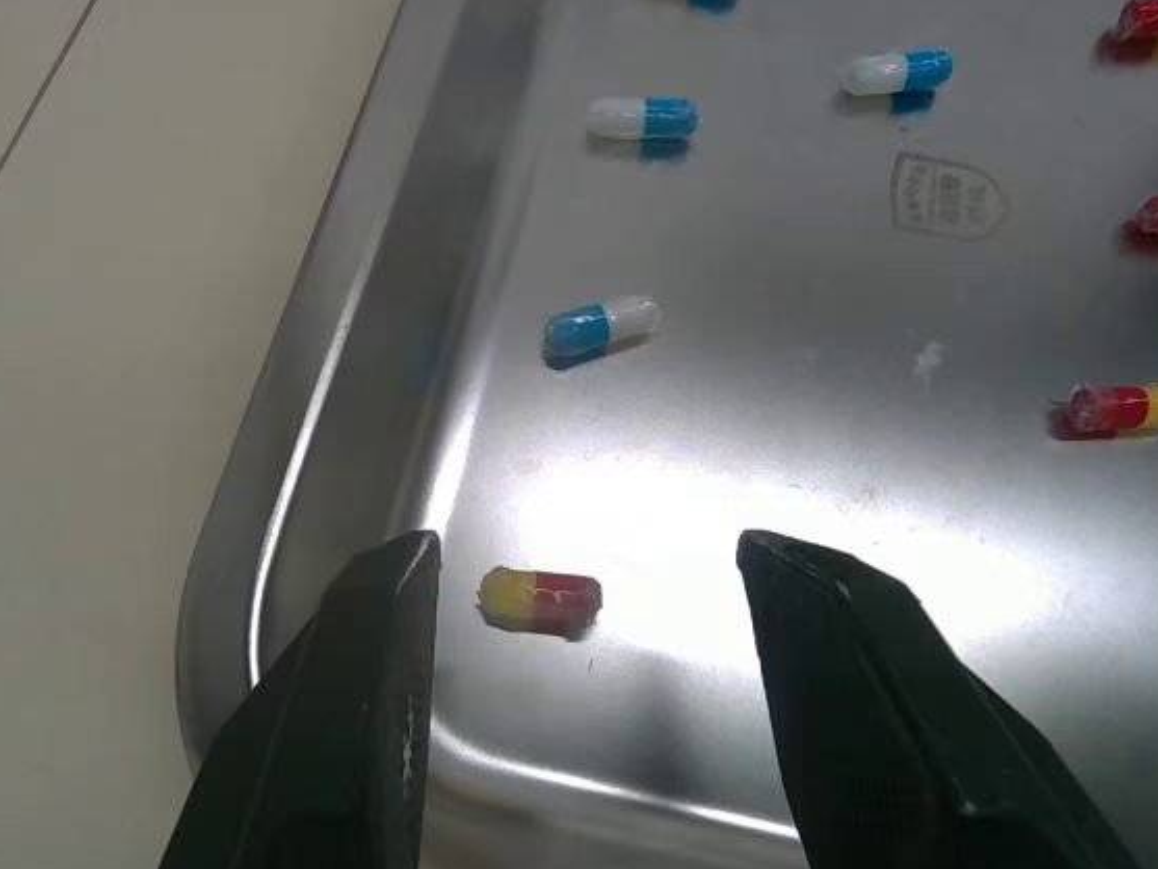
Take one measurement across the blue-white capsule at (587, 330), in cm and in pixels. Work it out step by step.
Actual span ≈ 2.3 cm
Endpoints: (543, 342), (659, 311)
Apparent span = √((659 − 543)² + (342 − 311)²) = 120 px
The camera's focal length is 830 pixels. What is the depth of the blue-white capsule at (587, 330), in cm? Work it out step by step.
Distance from the camera = focal length × actual span / apparent span = 830 × 2.3 / 120 = 15.9 cm
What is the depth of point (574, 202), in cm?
17.2
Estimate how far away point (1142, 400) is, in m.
0.14
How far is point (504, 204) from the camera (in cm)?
17.1
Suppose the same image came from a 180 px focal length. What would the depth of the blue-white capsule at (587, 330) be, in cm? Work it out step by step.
Distance from the camera = focal length × actual span / apparent span = 180 × 2.3 / 120 = 3.4 cm
